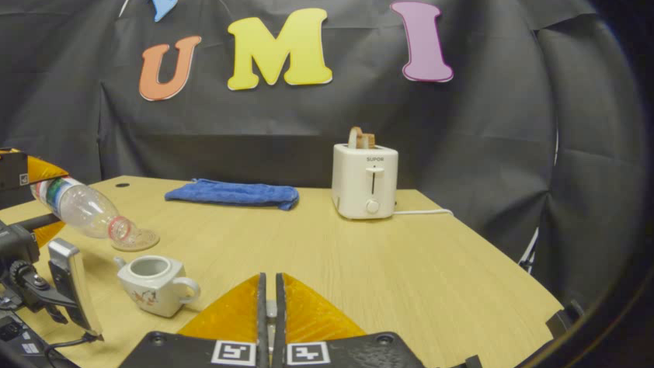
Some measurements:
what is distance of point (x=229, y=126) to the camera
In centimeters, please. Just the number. 81.7
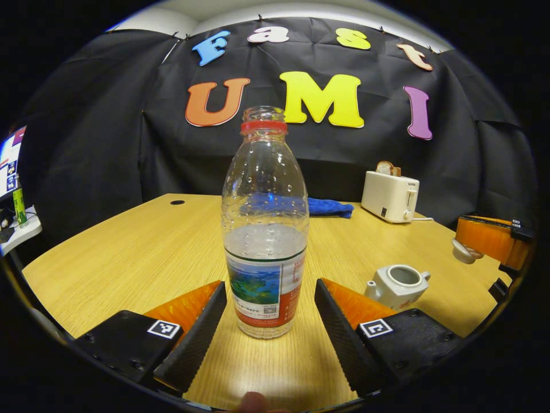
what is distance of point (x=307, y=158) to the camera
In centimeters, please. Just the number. 61.7
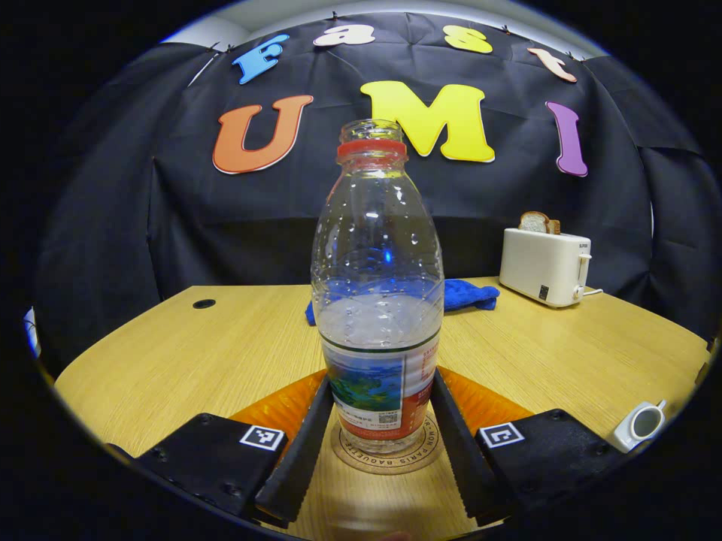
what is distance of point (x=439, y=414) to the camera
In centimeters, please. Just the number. 9.7
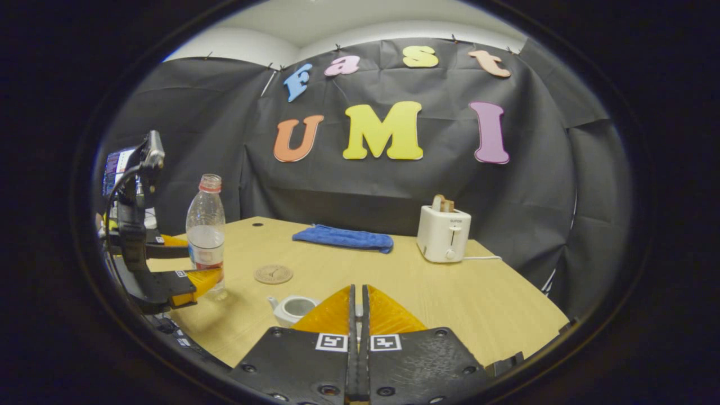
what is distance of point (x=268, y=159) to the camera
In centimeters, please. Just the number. 104.9
